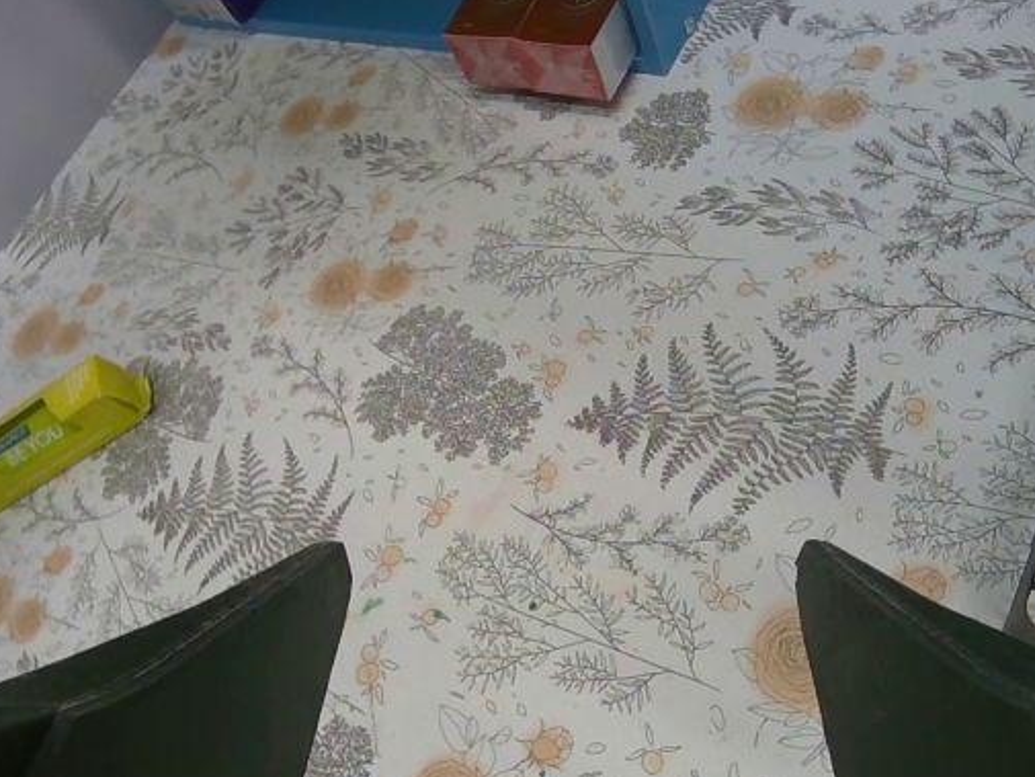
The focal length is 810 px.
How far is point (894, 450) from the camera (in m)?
0.36
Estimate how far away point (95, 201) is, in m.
0.66
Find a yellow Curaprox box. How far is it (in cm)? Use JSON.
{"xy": [95, 400], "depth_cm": 50.7}
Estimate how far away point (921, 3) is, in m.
0.46
